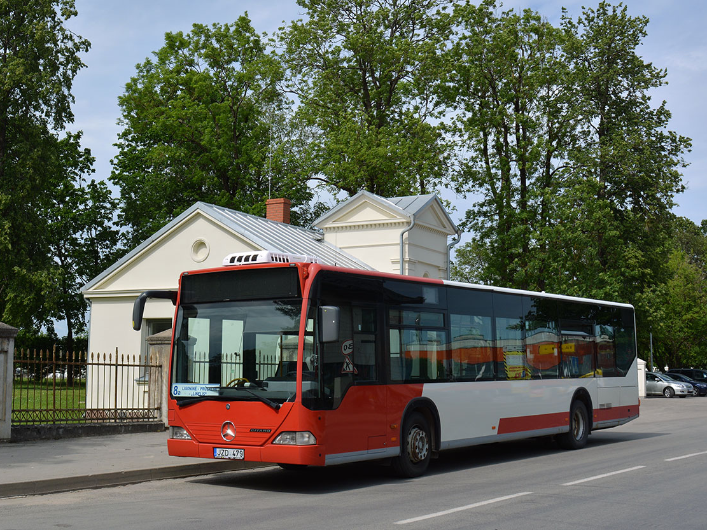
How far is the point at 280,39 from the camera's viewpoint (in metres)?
42.8

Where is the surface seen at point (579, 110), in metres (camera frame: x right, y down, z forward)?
(11.54, -7.91, 40.35)

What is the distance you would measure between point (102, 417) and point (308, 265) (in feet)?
27.3

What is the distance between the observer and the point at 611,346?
18.1 metres

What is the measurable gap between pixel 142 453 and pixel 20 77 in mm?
25970

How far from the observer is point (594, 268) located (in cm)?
3920

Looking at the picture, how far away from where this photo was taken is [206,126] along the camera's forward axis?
4260cm

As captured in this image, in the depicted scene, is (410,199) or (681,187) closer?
(410,199)

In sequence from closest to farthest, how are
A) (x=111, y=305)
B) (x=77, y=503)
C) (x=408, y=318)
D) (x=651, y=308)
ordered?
(x=77, y=503), (x=408, y=318), (x=111, y=305), (x=651, y=308)

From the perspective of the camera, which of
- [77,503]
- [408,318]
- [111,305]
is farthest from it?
[111,305]

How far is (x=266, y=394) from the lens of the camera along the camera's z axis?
409 inches

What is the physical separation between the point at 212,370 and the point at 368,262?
1995 centimetres

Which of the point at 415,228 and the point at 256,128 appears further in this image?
the point at 256,128

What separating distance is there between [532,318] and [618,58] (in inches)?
1188

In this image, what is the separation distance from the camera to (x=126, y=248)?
151 ft

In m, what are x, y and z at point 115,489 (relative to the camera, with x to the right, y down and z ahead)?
(-3.24, 3.05, 10.61)

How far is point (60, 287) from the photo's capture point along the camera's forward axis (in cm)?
3550

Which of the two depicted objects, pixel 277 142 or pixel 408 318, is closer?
pixel 408 318

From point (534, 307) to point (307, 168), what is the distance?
26.8 metres

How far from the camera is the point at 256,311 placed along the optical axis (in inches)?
424

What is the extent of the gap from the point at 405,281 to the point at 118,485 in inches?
203

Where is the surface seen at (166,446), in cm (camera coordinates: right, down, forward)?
(-356, 346, 1488)

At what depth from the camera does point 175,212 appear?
43.0 metres
